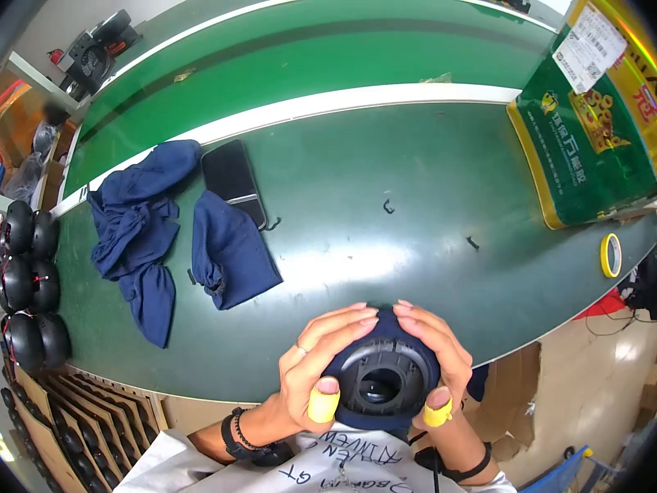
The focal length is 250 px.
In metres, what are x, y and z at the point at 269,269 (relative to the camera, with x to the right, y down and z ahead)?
(-0.072, 0.029, 0.304)

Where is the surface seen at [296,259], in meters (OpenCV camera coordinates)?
(-0.039, 0.016, 0.310)

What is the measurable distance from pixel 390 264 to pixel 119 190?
1.320ft

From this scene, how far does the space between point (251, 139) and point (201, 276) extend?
0.690 feet

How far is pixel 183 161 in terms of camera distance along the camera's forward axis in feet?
1.029

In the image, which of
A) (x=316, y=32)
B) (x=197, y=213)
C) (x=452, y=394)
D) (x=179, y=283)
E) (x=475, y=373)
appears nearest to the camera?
(x=452, y=394)

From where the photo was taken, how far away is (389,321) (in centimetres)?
21.5

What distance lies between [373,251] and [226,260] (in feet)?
0.593

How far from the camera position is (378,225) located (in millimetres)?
308

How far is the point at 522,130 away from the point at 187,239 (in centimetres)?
56.6

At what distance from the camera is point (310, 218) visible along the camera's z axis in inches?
12.38

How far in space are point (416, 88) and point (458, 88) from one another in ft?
0.283

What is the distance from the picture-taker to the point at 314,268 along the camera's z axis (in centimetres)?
30.8

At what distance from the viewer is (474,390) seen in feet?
2.939

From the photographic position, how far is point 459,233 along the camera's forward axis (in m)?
0.300

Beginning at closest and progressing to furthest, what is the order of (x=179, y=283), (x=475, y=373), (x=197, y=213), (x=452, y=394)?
(x=452, y=394) → (x=197, y=213) → (x=179, y=283) → (x=475, y=373)

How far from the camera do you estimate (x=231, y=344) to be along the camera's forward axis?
299 millimetres

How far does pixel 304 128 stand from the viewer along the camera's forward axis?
0.332 meters

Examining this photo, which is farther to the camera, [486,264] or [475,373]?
[475,373]

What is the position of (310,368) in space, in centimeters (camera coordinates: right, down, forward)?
(-1.4, 10.4, 19.7)

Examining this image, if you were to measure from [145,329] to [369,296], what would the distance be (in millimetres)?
343

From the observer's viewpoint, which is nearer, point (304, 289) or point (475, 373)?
point (304, 289)

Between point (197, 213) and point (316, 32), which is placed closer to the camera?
point (197, 213)
